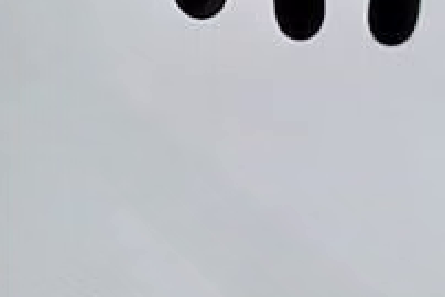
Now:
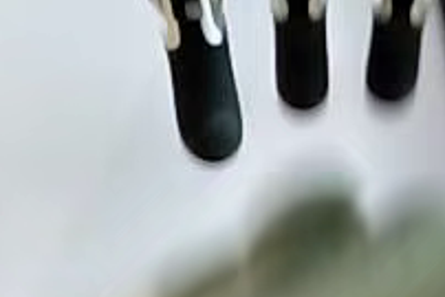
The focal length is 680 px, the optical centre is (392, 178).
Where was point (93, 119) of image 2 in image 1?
out of view
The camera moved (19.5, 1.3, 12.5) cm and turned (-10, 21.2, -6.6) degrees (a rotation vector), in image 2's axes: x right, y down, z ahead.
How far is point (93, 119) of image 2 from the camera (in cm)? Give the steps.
Same point in image 1: out of view, so can't triangulate
Depth by eye ≈ 17.6 cm
